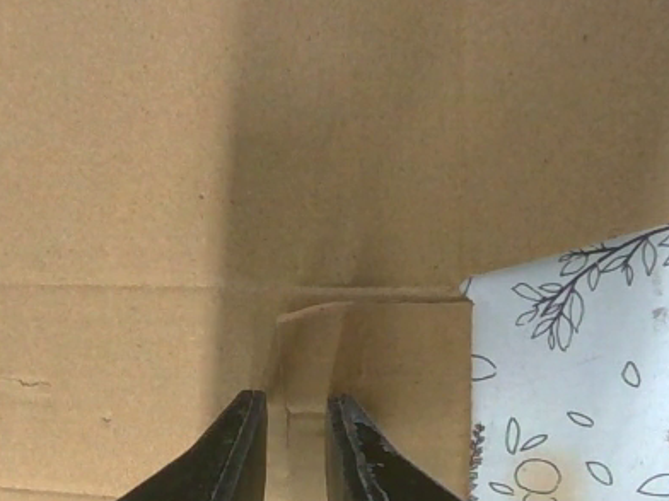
Q1. Distance of the spot at (125, 261) from the lens?
a. 150 mm
b. 49 mm
c. 28 mm
d. 85 mm
A1. a

Q2. Say the depth of the spot at (526, 159).
a. 224 mm
b. 136 mm
A2. b

Q3. Depth of the spot at (499, 60) from the viewer?
a. 64 mm
b. 31 mm
c. 133 mm
d. 276 mm
A3. c

Q4. Compute the depth of the spot at (637, 116) in camera coordinates.
a. 211 mm
b. 132 mm
A4. b

Q5. Give the depth of the spot at (91, 440) relative to the camera.
a. 159 mm
b. 782 mm
c. 459 mm
d. 270 mm
A5. a

Q6. Could you check if the spot at (244, 152) is closer to the camera than 100 mm?
a. No
b. Yes
A6. a

Q7. Where along the depth axis is the spot at (2, 184), counting from the camera?
a. 86 mm
b. 264 mm
c. 151 mm
A7. c

Q8. I'm wondering how far the spot at (2, 184) is from the spot at (244, 152).
a. 96 mm
b. 52 mm
A8. b

